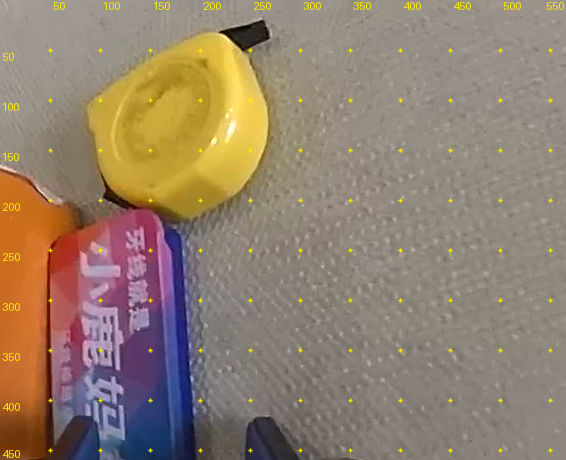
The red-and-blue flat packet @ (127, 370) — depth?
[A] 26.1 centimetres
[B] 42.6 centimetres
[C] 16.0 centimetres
C
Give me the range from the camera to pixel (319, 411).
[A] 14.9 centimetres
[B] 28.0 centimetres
A
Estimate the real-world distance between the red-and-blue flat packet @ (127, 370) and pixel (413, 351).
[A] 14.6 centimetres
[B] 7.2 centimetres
B
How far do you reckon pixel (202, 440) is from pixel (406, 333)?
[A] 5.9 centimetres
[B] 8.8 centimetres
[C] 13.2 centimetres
A
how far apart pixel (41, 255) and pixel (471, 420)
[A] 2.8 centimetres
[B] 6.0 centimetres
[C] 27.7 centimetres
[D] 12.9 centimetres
D
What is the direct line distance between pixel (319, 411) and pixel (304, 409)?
0.4 centimetres
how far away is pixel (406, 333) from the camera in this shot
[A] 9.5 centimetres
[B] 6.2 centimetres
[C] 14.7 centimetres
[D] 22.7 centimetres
C
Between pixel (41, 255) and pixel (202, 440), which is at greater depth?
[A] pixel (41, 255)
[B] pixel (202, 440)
A
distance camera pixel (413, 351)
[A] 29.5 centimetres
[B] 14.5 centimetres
B
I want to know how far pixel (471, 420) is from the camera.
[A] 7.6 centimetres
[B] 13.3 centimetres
B
